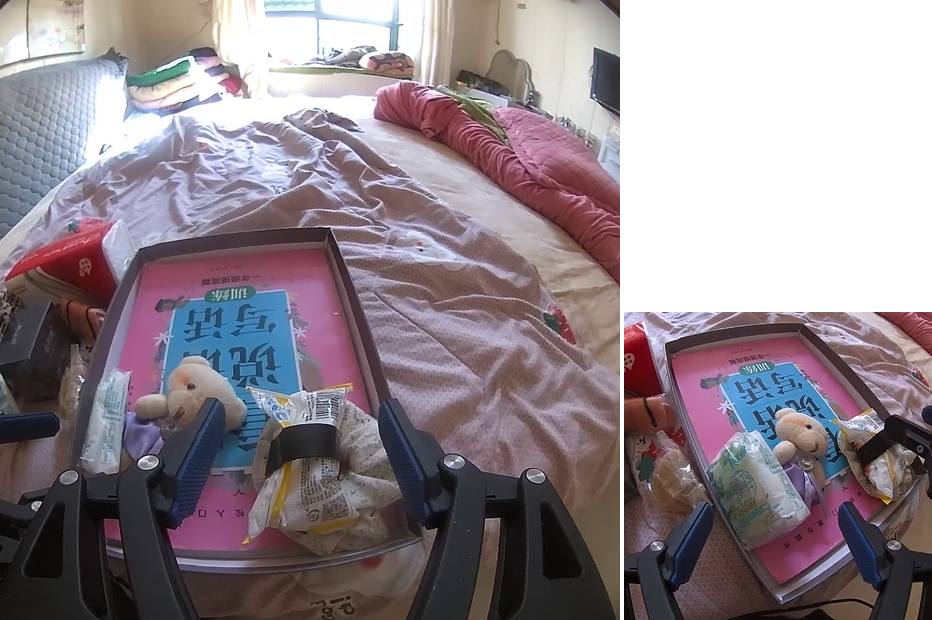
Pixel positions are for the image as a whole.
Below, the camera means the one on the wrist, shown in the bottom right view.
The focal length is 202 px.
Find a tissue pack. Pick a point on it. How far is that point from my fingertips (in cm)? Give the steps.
Where the fingertips would meet: at (776, 503), depth ≈ 13.1 cm
Tissue pack: at (756, 483), depth ≈ 13.5 cm
Forward = object depth - fingertip depth = 13.5 - 13.1 = 0.4 cm
Right of the fingertips ≈ -1.4 cm
Down from the fingertips ≈ -1.3 cm
Straight-line distance = sqrt(forward^2 + right^2 + down^2) = sqrt(0.4^2 + (-1.4)^2 + (-1.3)^2) = 2.0 cm
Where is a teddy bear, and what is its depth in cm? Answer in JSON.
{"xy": [802, 441], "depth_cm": 17.0}
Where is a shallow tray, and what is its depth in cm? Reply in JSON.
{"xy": [733, 334], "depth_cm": 25.0}
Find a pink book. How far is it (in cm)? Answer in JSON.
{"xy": [779, 379], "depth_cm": 25.0}
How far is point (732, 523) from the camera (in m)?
0.143
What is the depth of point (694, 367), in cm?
22.4
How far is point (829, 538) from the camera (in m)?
0.171
